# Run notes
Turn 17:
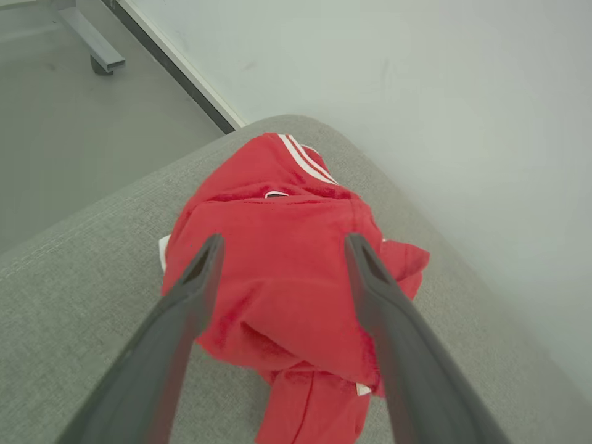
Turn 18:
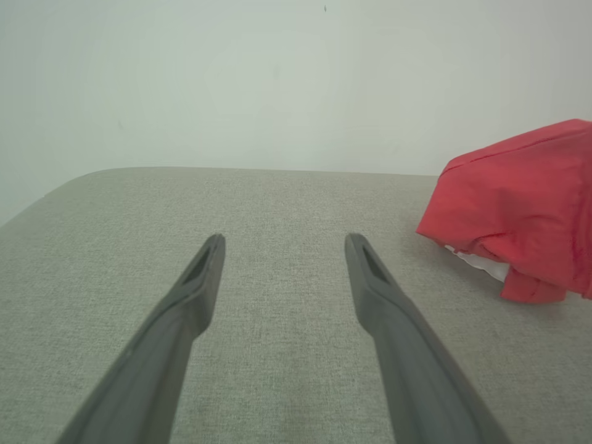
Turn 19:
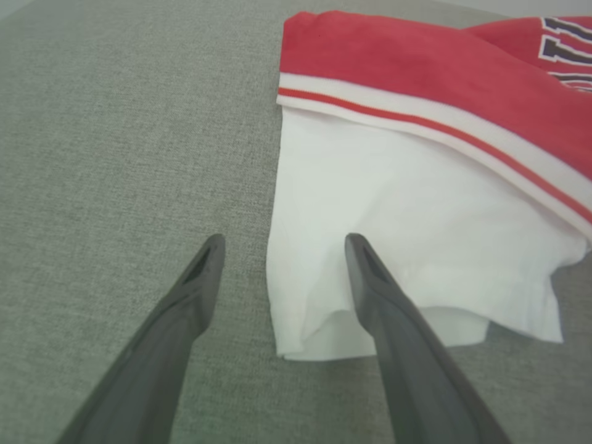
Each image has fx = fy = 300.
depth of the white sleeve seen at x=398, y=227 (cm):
12.2
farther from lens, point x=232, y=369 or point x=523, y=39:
point x=523, y=39
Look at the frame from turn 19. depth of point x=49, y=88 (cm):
16.4
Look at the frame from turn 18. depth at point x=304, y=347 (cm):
20.5
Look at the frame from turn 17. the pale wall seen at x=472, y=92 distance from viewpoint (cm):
37.9
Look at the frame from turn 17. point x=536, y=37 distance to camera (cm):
32.4
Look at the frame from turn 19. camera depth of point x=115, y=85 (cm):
16.8
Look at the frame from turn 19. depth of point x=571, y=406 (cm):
10.7
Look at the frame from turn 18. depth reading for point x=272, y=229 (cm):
31.3
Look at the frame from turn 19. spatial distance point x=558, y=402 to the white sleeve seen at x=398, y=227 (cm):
8.8
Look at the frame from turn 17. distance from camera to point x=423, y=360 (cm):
6.5
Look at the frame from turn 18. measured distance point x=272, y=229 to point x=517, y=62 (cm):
62.0
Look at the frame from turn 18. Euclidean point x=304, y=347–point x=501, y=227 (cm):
17.5
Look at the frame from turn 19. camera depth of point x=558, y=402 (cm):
10.7
